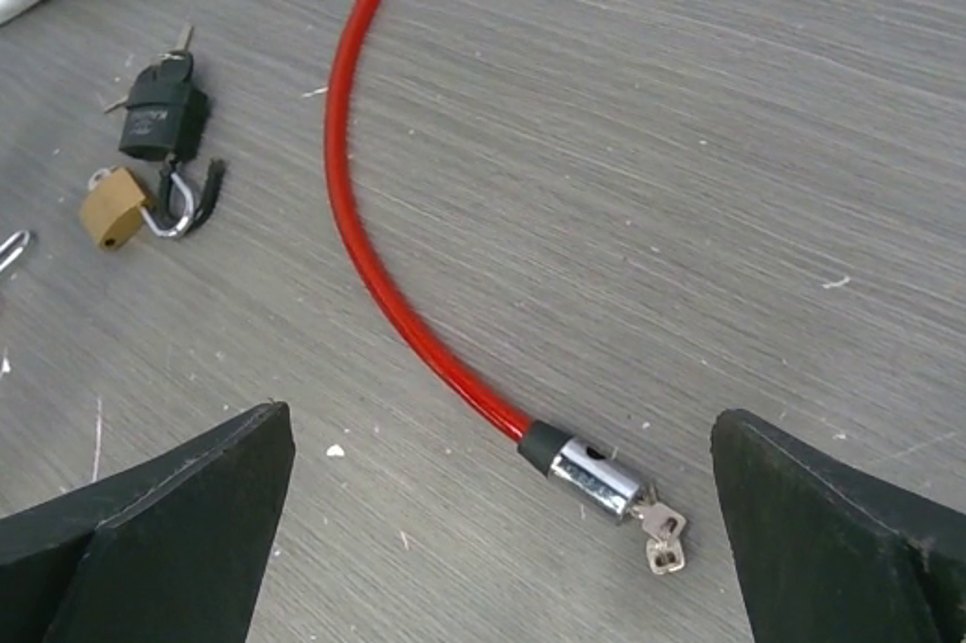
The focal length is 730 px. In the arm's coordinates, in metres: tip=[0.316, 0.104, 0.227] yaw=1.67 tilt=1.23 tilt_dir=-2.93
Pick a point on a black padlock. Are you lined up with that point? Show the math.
Black padlock: pixel (168, 108)
Going straight down, the gripper lands at: (636, 518)
Error right in the picture: about -0.296 m
Error up in the picture: about 0.274 m
Picture right, in the arm's axes = (cos(yaw), sin(yaw)) = (cos(1.67), sin(1.67)) = (-0.099, 0.995)
Picture up, in the arm's axes = (-sin(yaw), cos(yaw)) = (-0.995, -0.099)
Move = error right * picture right + error up * picture up = -0.296 * (-0.099, 0.995) + 0.274 * (-0.995, -0.099) = (-0.243, -0.322) m
New position = tip + move = (0.316, 0.104) + (-0.243, -0.322) = (0.073, -0.218) m
Distance to move = sqrt((-0.243)^2 + (-0.322)^2) = 0.403 m
Lined up (within 0.02 m)? 0.403 >= 0.02, so no
